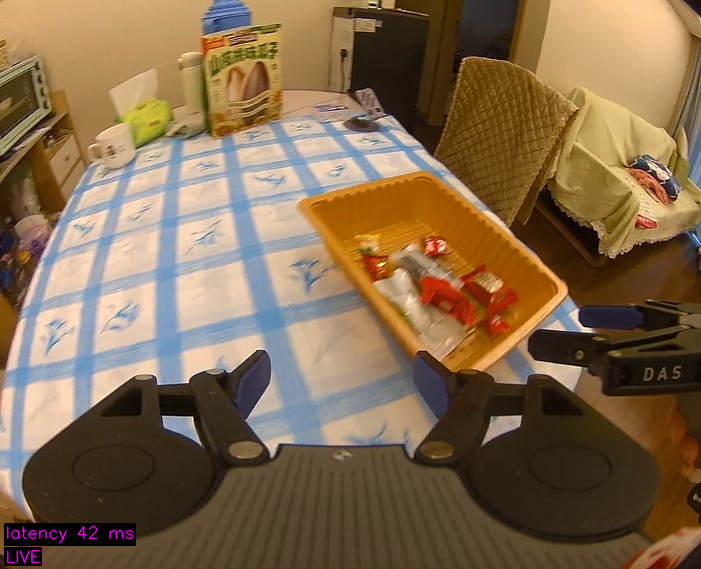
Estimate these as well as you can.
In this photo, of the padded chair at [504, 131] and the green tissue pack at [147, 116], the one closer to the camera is the green tissue pack.
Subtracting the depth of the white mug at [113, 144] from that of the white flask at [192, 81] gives 177 mm.
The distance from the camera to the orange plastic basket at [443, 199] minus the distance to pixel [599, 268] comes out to -1120 mm.
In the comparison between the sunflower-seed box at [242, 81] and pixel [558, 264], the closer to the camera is the sunflower-seed box at [242, 81].
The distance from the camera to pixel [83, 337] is 301 mm.
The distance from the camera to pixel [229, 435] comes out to 64 mm.
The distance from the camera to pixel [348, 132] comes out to 690 mm.
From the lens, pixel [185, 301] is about 352 mm away.
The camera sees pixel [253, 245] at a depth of 420 mm.
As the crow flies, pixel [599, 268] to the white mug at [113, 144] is 2323 mm.
